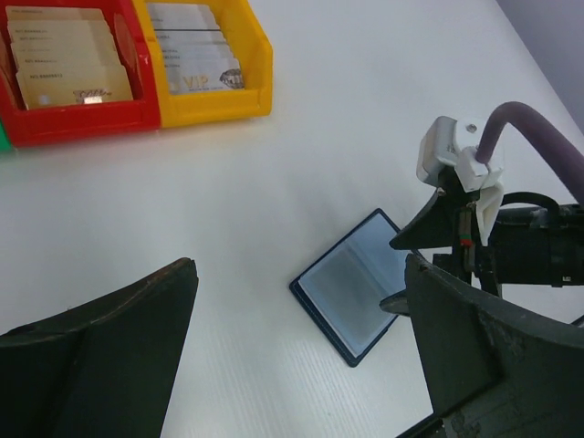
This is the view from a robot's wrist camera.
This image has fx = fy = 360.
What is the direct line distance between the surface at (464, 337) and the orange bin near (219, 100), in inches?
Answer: 13.0
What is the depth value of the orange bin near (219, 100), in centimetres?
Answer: 36.0
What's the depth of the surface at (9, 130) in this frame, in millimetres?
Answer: 285
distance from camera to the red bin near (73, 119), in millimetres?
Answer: 305
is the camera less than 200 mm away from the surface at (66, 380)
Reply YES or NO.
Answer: YES.
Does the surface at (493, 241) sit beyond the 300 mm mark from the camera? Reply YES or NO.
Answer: NO.
